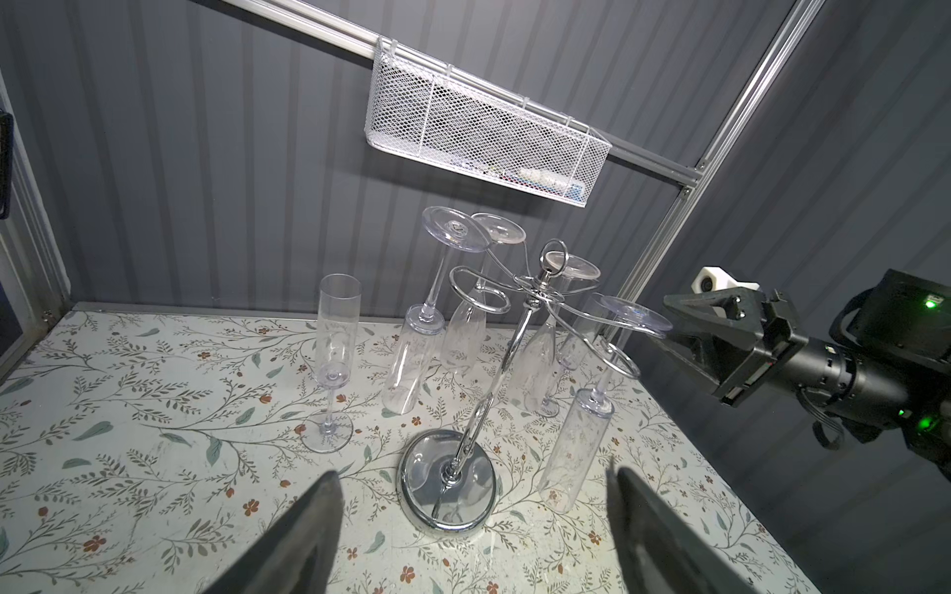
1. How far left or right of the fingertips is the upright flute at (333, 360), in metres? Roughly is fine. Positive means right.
-0.17
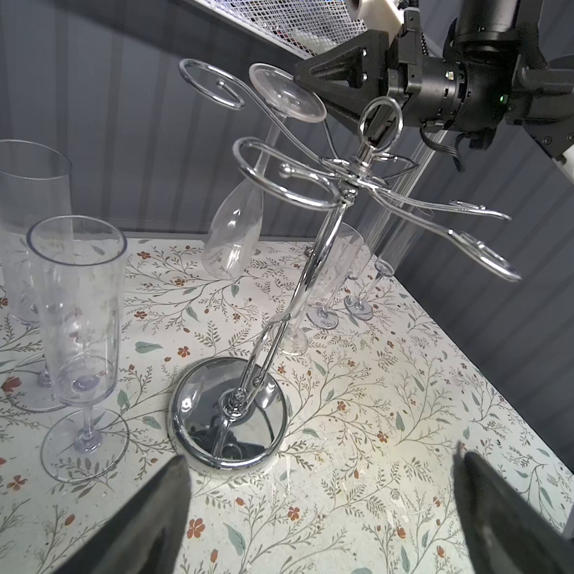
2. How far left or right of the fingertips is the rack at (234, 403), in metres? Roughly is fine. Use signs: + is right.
-0.10
